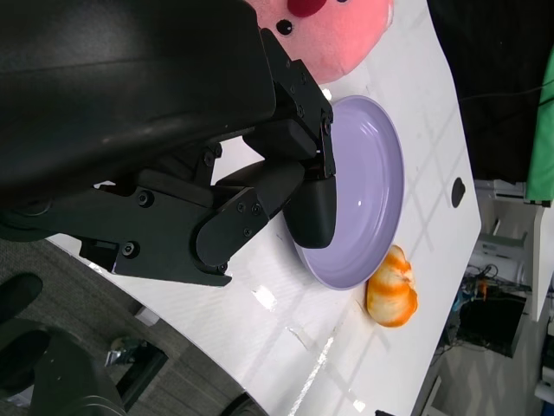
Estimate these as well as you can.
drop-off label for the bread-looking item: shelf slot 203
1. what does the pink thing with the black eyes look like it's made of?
soft plush fabric
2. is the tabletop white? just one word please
yes
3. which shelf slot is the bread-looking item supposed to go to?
slot 203
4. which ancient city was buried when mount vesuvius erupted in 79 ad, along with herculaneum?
pompeii
5. Need depth of the plate seen at [369, 186] from the camera. A rough figure will do.
approx. 0.42m
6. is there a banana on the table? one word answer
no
7. what is distance between pixel [252, 220] and the plate seen at [369, 186]
A rough figure will do.
approx. 0.33m
